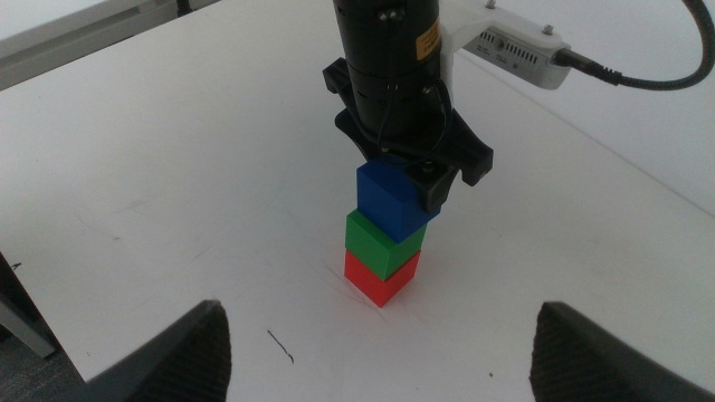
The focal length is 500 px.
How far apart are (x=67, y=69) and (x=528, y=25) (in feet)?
1.92

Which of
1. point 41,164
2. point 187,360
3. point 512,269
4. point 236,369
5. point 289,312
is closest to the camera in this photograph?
point 187,360

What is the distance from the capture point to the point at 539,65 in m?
0.30

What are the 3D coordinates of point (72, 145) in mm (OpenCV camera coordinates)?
(-323, -61, 575)

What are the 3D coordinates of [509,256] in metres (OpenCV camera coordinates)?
(0.158, 0.059, 0.527)

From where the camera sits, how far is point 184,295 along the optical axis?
479mm

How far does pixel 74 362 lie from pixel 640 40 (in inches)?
25.34

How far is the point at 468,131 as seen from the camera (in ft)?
0.97

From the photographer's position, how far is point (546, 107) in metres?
0.66

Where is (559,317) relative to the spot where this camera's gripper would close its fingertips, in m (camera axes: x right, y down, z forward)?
(0.036, -0.007, -0.012)

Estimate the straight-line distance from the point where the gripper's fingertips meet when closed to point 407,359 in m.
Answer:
0.36

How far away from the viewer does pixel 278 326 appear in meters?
0.47

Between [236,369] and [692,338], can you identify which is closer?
[236,369]

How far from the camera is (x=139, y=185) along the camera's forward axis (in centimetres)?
54.8

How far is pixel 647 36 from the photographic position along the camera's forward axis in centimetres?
54.4

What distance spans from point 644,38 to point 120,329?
0.60 metres

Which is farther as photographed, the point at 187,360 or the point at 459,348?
the point at 459,348

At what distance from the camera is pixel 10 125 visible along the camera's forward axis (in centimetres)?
58.7

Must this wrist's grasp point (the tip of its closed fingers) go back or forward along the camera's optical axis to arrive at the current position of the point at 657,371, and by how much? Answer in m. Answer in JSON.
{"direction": "back", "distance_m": 0.033}

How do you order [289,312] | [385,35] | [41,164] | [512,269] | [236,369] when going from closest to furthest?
1. [385,35]
2. [236,369]
3. [289,312]
4. [512,269]
5. [41,164]

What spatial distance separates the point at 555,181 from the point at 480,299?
7.31 inches

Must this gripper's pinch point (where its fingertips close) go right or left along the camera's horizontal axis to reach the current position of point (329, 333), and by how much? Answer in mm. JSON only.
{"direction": "left", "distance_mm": 33}

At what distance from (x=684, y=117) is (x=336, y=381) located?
467 mm

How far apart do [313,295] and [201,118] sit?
0.880 feet

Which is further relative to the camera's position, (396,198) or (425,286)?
(425,286)

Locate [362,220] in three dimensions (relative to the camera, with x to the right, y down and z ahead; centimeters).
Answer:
(0.4, 1.7, 41.5)

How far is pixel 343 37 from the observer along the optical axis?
261mm
